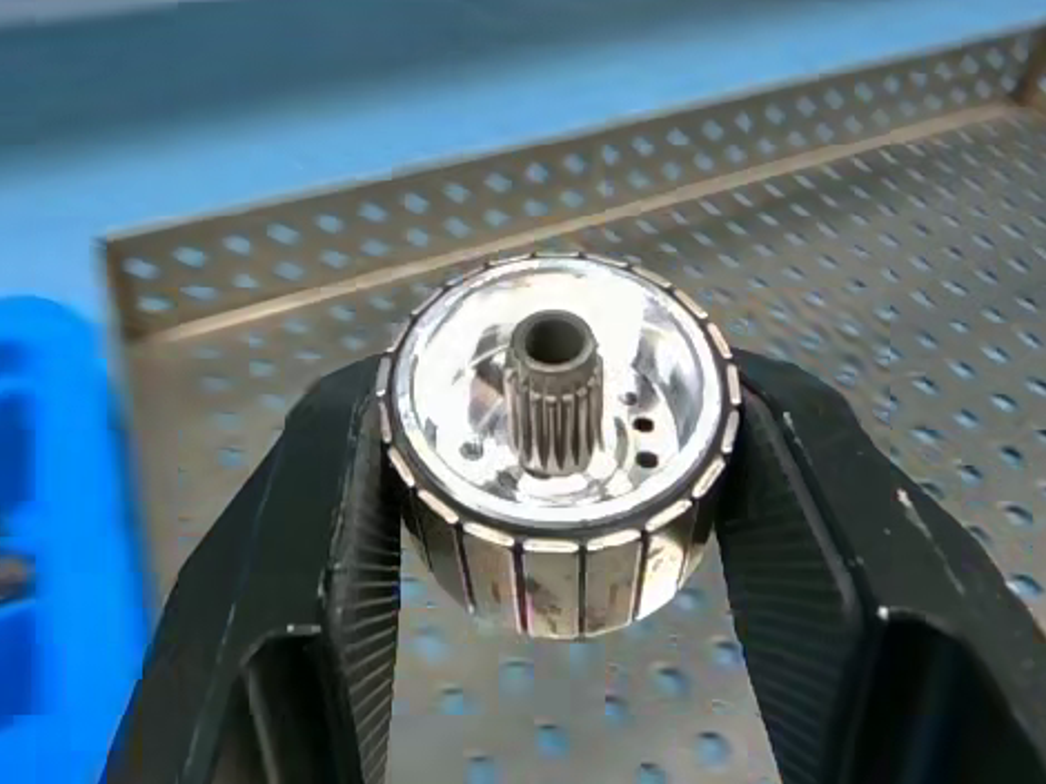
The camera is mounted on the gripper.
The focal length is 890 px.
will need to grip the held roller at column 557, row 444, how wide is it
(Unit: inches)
Roughly 1.2 inches.
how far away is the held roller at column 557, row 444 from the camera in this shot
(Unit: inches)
Roughly 3.2 inches from the viewpoint.
